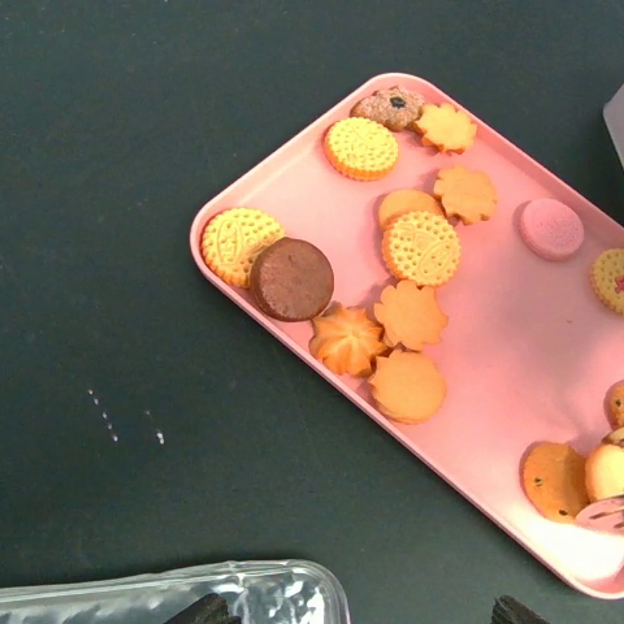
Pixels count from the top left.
If the aim is to nudge the dark brown cookie at (293, 272) so it ends up further from the orange cookie at (464, 191), should the gripper contact the dark brown cookie at (293, 272) on its left or right side from the camera's perspective? -> right
If the aim is to nudge the orange cookie at (464, 191) so it ends up nearer the dark brown cookie at (293, 272), should the gripper contact the orange cookie at (464, 191) on its left or right side from the camera's perspective? -> right
